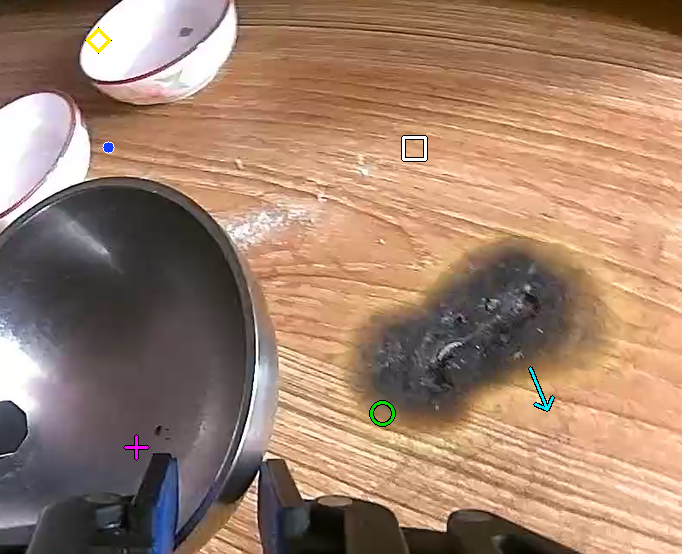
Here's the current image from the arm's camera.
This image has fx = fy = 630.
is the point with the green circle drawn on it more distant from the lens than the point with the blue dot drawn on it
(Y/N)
N.
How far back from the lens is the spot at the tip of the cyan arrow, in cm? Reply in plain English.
Looks like 20 cm.
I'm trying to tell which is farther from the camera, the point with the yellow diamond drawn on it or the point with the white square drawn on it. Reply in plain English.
That would be the point with the yellow diamond drawn on it.
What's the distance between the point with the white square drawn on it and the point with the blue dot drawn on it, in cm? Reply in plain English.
~16 cm
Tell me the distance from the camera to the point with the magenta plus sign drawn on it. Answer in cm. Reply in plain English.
16 cm or so.
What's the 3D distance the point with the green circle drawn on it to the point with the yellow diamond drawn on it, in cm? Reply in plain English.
They're about 25 cm apart.
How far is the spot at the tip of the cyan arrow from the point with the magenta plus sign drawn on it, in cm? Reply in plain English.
About 13 cm apart.
